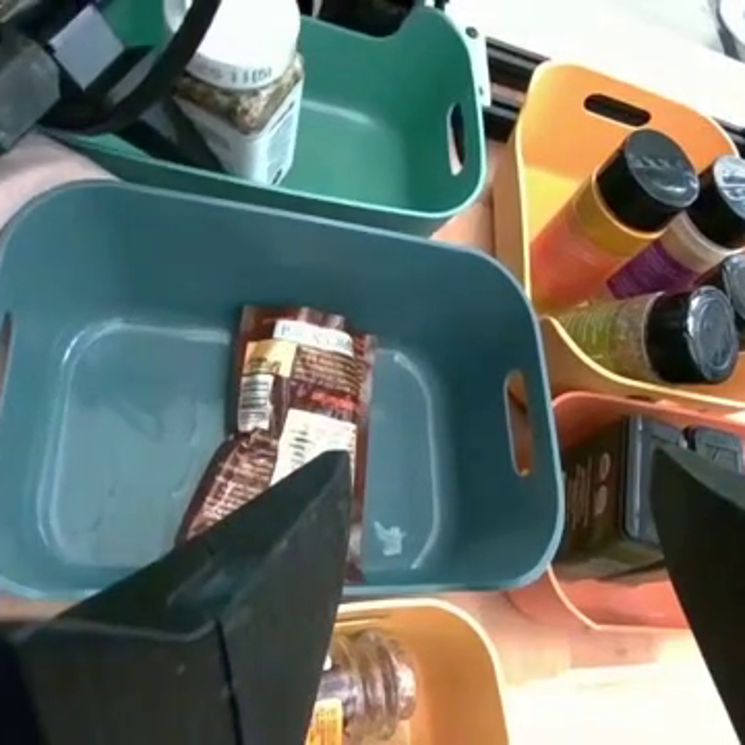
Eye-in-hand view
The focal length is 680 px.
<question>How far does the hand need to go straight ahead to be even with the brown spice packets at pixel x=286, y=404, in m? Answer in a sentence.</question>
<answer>Along the gripper's pointing direction, the brown spice packets at pixel x=286, y=404 lies ahead of the fingertips by 0.176 m.</answer>
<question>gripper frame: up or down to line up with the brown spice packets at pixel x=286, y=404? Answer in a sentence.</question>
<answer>In gripper coordinates, pointing straight at the brown spice packets at pixel x=286, y=404 requires the gripper to move down.</answer>
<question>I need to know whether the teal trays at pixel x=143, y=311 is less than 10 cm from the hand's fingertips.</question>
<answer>nope</answer>
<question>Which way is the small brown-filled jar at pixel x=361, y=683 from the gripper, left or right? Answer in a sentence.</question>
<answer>To reach the small brown-filled jar at pixel x=361, y=683, the hand has to go left.</answer>
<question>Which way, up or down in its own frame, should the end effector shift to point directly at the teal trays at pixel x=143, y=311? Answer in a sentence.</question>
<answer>For pointing at the teal trays at pixel x=143, y=311, the required vertical shift in the gripper's own frame is down.</answer>
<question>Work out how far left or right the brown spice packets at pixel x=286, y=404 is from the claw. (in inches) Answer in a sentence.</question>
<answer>Relative to the jaws, the side-to-side position of the brown spice packets at pixel x=286, y=404 is 2.9 in to the left.</answer>
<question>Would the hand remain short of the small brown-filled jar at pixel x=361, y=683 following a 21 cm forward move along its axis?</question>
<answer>nope</answer>
